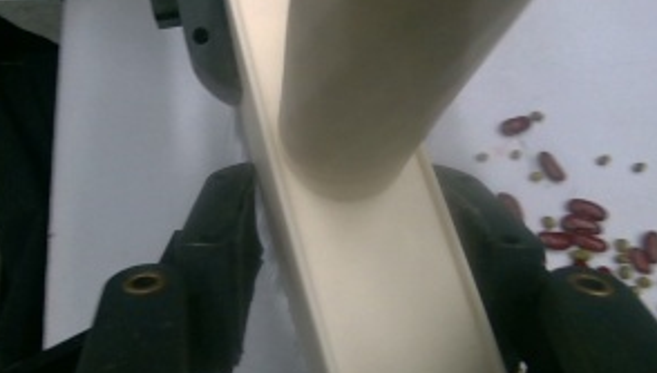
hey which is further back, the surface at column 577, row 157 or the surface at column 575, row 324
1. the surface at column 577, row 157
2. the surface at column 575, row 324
1. the surface at column 577, row 157
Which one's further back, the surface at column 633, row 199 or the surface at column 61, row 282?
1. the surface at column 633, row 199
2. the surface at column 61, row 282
1. the surface at column 633, row 199
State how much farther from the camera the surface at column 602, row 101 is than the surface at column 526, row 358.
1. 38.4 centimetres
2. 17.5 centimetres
2. 17.5 centimetres
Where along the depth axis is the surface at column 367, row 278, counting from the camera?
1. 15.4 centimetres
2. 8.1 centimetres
2. 8.1 centimetres
